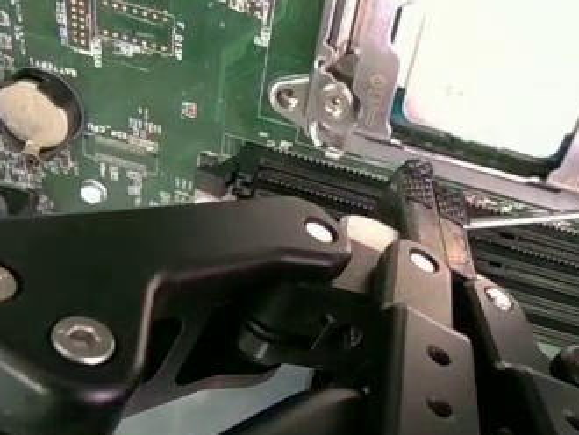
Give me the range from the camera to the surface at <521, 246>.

Its depth is about 184 millimetres.

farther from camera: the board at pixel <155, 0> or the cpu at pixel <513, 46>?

The board, I'd say.

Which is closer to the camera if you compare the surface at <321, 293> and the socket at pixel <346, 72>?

Closer: the surface at <321, 293>

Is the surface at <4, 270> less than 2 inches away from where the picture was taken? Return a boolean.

False

